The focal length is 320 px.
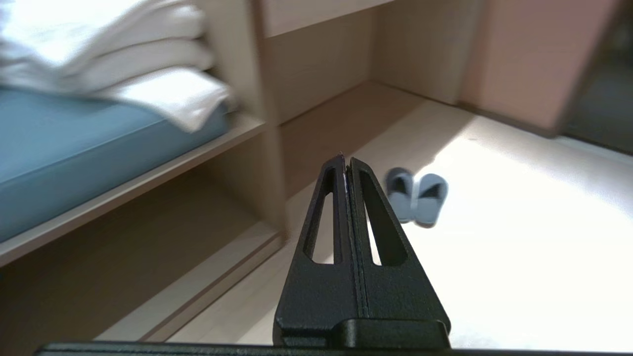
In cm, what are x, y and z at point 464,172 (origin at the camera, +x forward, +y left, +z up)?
(125.5, -57.3, 3.7)

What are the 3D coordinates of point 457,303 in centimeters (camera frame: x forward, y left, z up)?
(84.0, -36.8, -32.1)

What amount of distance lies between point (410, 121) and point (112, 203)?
130.8cm

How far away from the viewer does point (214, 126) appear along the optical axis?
669mm

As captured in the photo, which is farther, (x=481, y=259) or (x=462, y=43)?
(x=462, y=43)

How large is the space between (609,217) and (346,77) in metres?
1.263

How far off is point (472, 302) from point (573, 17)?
3.630 feet

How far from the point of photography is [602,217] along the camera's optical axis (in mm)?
1062

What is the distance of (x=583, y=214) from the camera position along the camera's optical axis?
3.529 ft

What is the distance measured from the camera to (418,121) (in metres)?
1.525

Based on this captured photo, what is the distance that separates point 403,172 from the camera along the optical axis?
109.1cm

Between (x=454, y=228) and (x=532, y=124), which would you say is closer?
(x=454, y=228)

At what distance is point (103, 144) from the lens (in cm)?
51.2

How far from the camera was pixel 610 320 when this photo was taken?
0.792 m

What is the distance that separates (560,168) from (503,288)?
2.255 feet

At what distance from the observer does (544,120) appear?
4.668ft

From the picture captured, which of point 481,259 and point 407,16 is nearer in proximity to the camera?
point 481,259

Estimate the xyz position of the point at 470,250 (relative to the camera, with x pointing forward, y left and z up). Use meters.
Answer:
(0.974, -0.465, -0.210)

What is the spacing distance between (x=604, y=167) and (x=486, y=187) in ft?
1.714

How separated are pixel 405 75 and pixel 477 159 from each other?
2.021 ft

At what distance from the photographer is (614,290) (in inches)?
33.86
